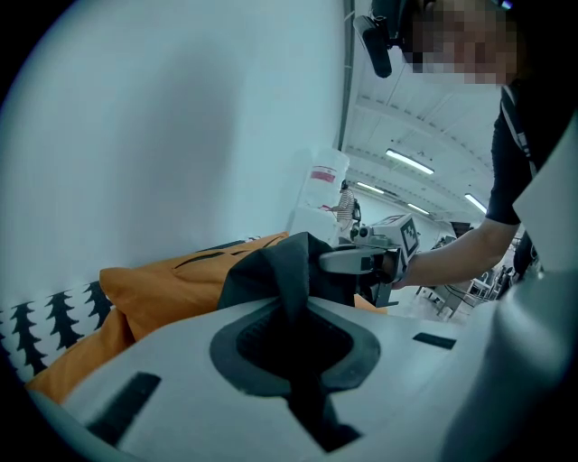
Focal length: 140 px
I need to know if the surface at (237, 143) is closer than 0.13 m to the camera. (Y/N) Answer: N
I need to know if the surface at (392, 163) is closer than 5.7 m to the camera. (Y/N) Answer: Y
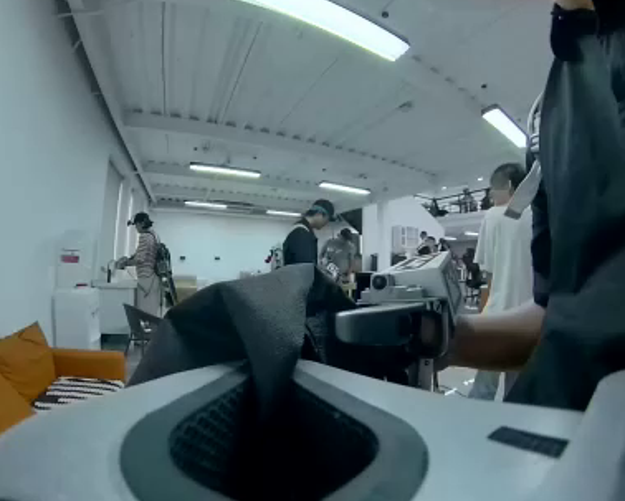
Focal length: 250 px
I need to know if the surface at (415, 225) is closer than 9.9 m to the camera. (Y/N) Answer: Y
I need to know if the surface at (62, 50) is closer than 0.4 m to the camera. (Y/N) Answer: N
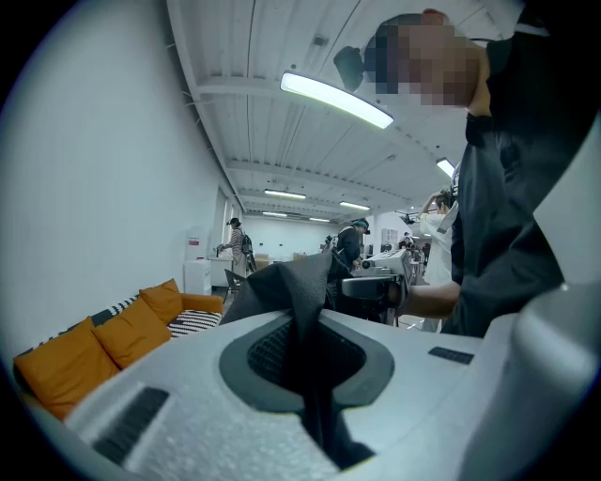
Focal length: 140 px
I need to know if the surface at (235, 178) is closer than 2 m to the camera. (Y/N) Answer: N
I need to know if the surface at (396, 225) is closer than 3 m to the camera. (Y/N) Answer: N
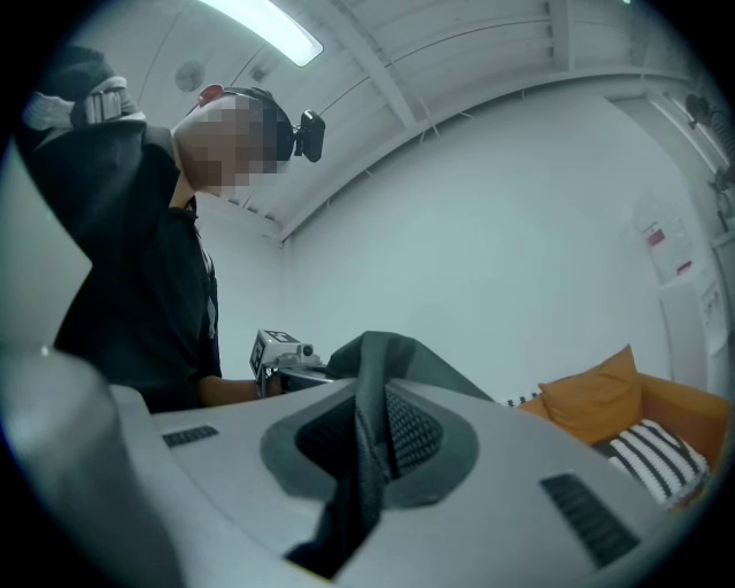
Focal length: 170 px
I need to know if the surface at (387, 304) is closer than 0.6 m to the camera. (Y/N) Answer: N
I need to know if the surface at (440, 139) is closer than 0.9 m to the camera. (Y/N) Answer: N
